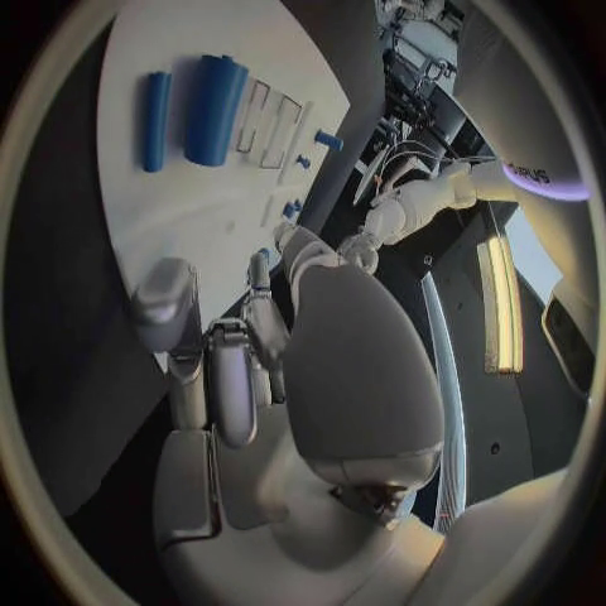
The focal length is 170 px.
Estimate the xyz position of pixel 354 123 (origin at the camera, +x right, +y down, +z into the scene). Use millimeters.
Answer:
(138, -366, 331)

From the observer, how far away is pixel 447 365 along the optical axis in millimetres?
1567

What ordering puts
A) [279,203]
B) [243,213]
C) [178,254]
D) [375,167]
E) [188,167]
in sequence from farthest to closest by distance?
1. [375,167]
2. [279,203]
3. [243,213]
4. [178,254]
5. [188,167]

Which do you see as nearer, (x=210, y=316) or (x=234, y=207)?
(x=234, y=207)

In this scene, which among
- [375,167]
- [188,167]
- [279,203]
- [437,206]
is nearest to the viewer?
[188,167]

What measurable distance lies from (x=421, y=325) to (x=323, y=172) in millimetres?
2298

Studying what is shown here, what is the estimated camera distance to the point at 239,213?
0.207 metres

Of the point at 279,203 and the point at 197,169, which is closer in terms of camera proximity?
the point at 197,169

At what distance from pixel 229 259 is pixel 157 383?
0.223 m

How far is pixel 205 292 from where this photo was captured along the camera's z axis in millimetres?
235

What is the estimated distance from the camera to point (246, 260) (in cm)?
30.8

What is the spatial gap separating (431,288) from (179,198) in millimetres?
3231

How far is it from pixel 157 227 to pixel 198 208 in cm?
4.6

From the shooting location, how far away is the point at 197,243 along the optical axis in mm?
167

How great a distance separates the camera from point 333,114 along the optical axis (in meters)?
0.233

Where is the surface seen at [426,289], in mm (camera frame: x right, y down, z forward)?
(2204, -166, 2497)

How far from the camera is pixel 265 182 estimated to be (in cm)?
21.5

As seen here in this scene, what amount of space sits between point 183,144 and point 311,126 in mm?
198

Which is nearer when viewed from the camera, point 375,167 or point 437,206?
point 437,206

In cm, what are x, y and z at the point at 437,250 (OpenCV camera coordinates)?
(227.3, -67.6, 222.8)

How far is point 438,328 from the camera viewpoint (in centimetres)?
194.6

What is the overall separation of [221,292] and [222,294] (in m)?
0.010

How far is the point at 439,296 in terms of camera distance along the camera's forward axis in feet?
6.895
